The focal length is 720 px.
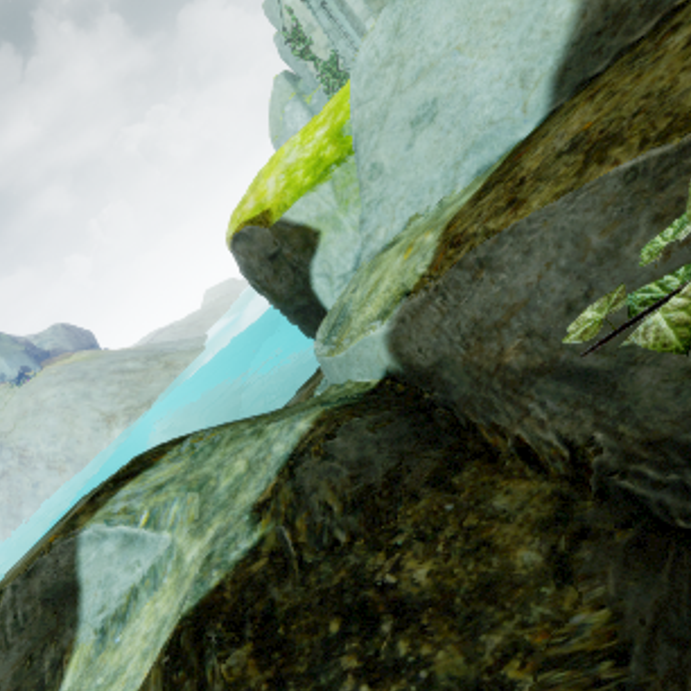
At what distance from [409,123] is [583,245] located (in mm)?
1856

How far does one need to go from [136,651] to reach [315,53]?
3997cm

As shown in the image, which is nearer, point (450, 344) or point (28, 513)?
point (450, 344)

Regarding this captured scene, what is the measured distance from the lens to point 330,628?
1930 mm

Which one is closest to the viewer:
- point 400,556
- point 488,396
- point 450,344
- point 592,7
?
point 400,556

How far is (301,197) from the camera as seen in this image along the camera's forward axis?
5747mm

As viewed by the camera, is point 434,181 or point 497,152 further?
point 434,181

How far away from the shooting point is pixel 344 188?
555 centimetres

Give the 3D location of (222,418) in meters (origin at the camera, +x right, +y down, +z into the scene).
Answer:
(-7.01, 4.41, 41.55)

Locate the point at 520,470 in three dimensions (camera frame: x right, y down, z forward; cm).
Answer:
(53, 38, 212)

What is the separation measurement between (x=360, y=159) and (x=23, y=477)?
43.9m

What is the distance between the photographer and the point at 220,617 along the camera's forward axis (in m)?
2.17

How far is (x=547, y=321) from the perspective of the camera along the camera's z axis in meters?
2.12

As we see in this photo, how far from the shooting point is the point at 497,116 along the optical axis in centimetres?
329

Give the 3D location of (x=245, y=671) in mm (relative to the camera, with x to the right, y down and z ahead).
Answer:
(-287, 932, 1945)

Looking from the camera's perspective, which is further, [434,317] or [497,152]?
[497,152]

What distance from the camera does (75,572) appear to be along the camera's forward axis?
10.1 ft

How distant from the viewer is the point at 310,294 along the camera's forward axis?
5934 millimetres

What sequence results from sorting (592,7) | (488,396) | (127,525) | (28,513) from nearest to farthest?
(488,396)
(592,7)
(127,525)
(28,513)

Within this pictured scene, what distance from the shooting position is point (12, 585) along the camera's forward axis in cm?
314

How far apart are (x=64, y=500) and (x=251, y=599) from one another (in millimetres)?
42683

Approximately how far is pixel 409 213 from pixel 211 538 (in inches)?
76.3

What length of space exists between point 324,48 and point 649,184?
40.1 meters
